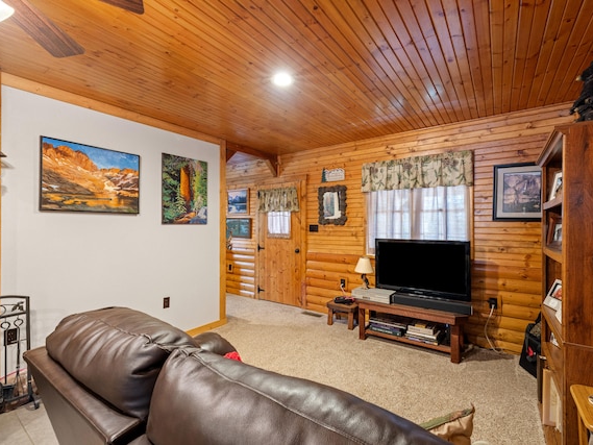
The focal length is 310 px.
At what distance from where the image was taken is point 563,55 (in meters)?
2.08

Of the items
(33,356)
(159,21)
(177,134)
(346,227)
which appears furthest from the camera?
(346,227)

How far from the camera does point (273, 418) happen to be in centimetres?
65

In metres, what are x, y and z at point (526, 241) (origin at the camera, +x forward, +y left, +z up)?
(3.09, -2.36, -0.19)

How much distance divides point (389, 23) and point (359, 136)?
2.26 meters

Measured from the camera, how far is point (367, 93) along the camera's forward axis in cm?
274

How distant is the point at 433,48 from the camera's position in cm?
204

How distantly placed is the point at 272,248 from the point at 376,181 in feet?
7.15

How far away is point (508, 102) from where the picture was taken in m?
2.91

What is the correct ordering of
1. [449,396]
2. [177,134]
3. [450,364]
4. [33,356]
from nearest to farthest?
[33,356] → [449,396] → [450,364] → [177,134]

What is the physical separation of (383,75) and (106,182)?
270 cm

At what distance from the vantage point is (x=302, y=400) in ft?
2.19

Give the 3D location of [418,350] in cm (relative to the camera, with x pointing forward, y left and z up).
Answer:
(322, -129, -136)

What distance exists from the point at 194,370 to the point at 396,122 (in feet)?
11.2

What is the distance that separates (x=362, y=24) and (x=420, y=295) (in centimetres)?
269

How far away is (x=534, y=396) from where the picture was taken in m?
2.35

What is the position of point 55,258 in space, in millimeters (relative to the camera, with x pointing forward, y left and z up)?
(2677, 2058, -313)

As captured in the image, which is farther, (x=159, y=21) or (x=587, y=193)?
(x=159, y=21)

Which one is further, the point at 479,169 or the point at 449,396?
the point at 479,169

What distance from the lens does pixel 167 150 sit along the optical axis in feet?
11.5

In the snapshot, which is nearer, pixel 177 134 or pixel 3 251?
pixel 3 251

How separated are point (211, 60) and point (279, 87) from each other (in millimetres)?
612

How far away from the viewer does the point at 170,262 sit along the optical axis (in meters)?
3.54
